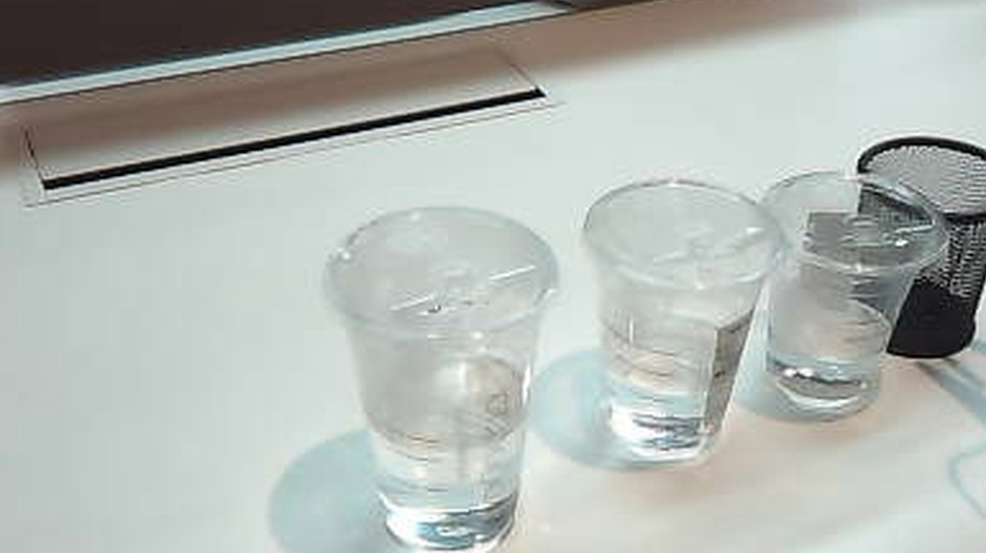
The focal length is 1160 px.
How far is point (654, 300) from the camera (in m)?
0.54
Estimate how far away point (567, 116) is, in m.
0.91
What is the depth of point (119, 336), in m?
0.67
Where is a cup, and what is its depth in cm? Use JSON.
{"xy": [439, 293], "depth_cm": 46.5}
